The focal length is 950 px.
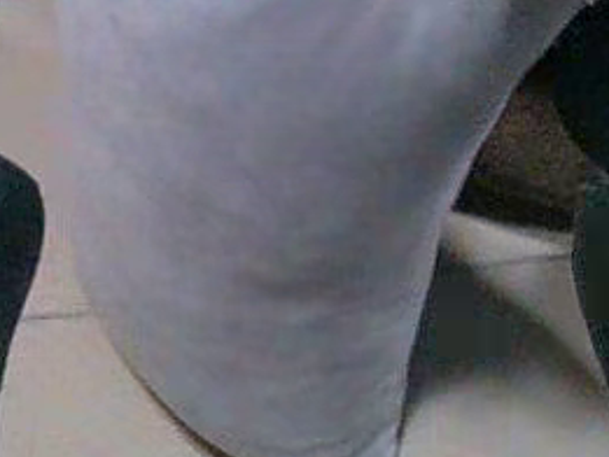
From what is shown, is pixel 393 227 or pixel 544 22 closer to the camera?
pixel 544 22

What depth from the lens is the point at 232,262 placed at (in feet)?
1.50

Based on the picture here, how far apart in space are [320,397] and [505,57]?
9.51 inches

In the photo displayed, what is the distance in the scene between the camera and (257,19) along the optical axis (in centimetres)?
36.3

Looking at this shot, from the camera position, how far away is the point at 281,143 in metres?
0.40

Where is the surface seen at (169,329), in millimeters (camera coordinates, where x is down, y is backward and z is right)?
(55, -531, -74)

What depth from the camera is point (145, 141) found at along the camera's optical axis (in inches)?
17.30

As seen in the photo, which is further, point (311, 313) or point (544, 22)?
point (311, 313)

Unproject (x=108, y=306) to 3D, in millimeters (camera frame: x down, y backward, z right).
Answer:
(48, -589, -121)

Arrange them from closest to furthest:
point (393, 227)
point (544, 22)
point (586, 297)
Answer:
point (586, 297) → point (544, 22) → point (393, 227)

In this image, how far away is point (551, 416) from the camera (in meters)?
0.61

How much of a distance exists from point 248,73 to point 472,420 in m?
0.32

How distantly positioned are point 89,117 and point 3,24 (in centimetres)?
39.2

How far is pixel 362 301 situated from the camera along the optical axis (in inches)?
18.41

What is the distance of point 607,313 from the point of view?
10.0 centimetres

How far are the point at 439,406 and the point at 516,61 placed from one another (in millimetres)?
316

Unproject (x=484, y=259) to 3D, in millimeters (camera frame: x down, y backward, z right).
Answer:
(20, -668, 123)

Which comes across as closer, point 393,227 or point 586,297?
point 586,297

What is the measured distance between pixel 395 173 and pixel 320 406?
18.3cm

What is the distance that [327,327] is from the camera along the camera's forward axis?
0.48 metres

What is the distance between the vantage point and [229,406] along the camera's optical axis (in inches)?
21.90

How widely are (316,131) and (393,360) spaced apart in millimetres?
176

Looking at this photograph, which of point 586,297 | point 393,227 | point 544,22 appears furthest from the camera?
point 393,227
